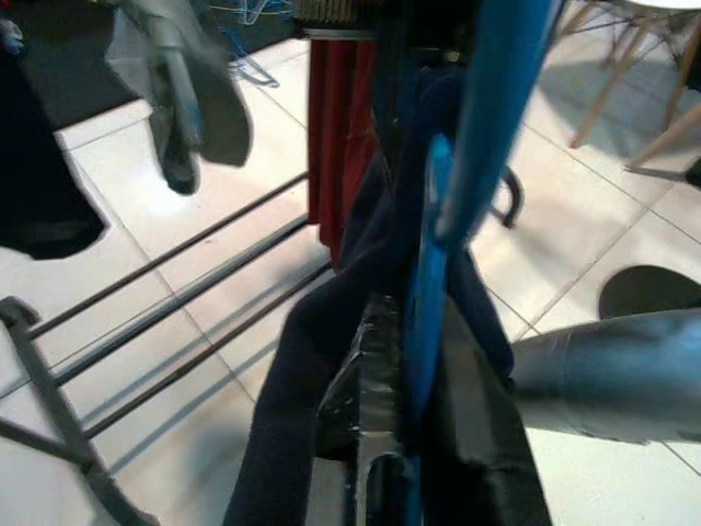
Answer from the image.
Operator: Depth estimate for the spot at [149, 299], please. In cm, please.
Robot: About 85.1 centimeters.
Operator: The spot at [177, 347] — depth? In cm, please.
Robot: About 80.8 centimeters.
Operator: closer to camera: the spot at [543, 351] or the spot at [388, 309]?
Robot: The spot at [388, 309].
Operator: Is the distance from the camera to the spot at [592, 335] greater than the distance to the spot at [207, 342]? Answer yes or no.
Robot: No.
